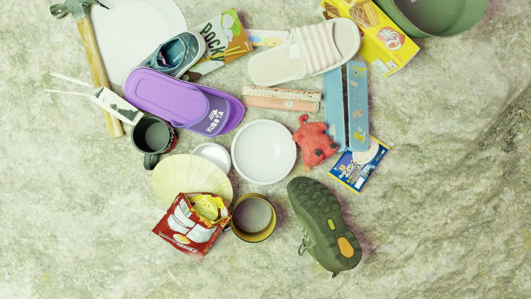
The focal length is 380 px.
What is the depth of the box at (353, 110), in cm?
88.5
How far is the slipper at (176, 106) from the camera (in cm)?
79.9
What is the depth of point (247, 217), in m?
0.811
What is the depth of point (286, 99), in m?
0.853
